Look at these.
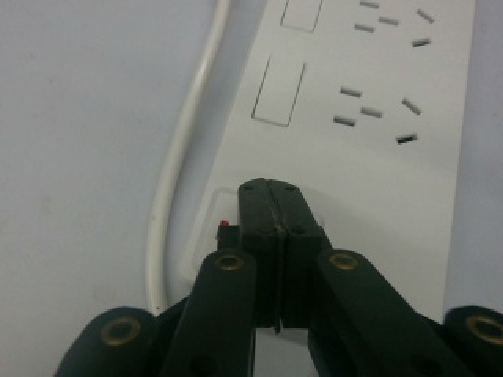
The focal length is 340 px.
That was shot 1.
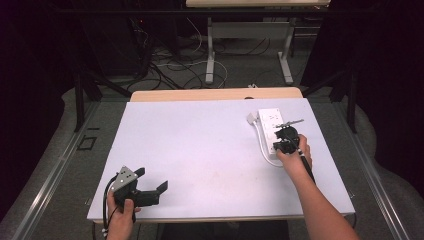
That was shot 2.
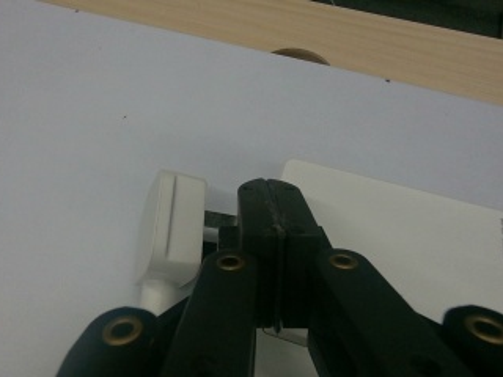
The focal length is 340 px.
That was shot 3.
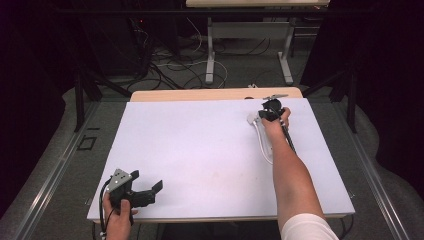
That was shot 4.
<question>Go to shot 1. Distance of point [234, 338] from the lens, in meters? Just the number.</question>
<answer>0.052</answer>
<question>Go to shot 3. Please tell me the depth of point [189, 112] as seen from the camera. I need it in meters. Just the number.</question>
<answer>0.179</answer>
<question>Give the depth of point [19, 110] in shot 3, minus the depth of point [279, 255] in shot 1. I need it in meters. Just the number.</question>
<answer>0.102</answer>
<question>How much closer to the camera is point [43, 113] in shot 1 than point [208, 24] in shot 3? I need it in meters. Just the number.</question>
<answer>0.083</answer>
